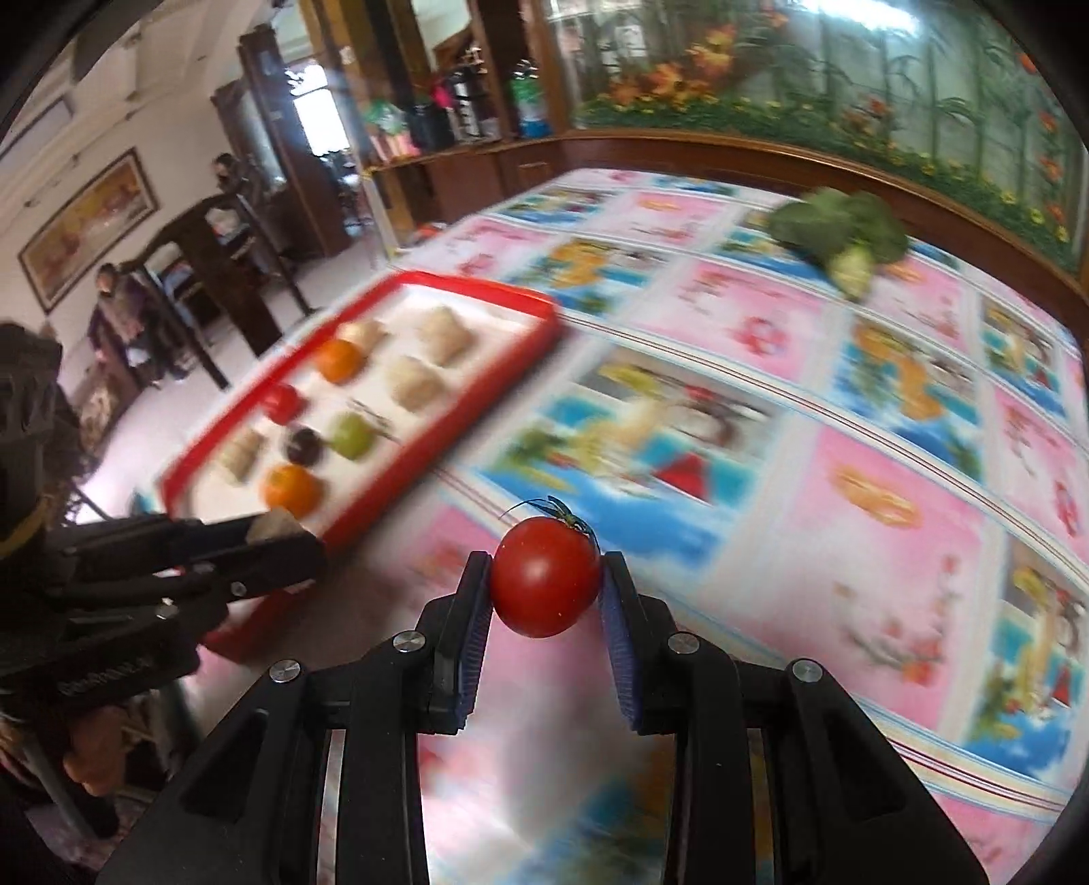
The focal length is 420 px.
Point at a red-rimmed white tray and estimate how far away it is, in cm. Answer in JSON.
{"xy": [417, 434], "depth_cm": 19.9}
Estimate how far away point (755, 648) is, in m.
0.133
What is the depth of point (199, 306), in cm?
251.5
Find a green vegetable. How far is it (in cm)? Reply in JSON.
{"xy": [852, 268], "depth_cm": 23.7}
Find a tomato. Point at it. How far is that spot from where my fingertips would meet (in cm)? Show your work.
Where the fingertips would meet: pixel (544, 569), depth: about 12.9 cm
Tomato: pixel (546, 566), depth: about 10.3 cm
Forward = object depth - fingertip depth = 10.3 - 12.9 = -2.6 cm
Right of the fingertips: about 0.0 cm
Down from the fingertips: about -0.8 cm
Total distance = sqrt(forward^2 + right^2 + down^2) = sqrt((-2.6)^2 + 0.0^2 + (-0.8)^2) = 2.7 cm
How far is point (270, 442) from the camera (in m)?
0.271
